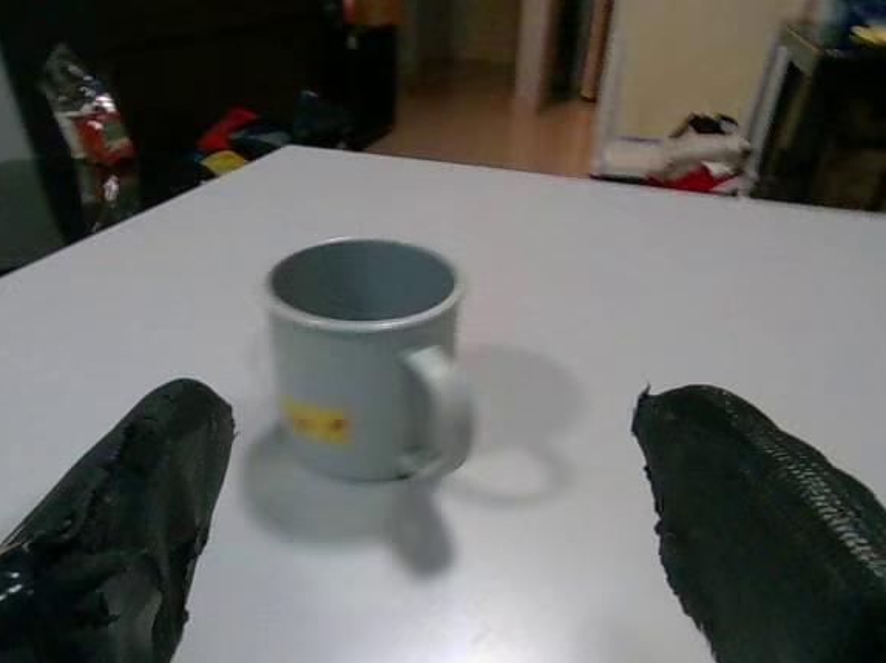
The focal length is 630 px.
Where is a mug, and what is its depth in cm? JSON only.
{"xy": [361, 355], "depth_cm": 22.2}
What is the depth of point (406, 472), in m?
0.263
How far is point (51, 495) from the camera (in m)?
0.066
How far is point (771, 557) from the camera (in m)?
0.068
